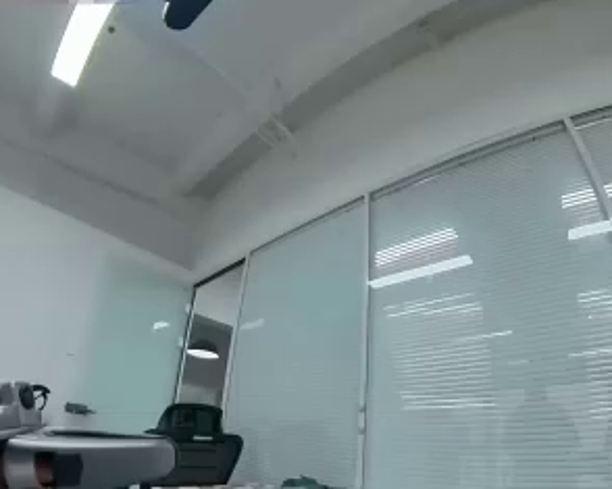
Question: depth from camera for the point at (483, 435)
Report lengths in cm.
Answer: approx. 85.5 cm

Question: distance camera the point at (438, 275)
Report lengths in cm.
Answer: approx. 133.0 cm

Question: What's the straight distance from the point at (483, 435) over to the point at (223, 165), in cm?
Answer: approx. 332.0 cm

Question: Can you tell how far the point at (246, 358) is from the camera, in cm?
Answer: approx. 196.6 cm

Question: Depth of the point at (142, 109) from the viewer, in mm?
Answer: approx. 2833 mm

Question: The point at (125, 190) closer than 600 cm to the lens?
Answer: yes

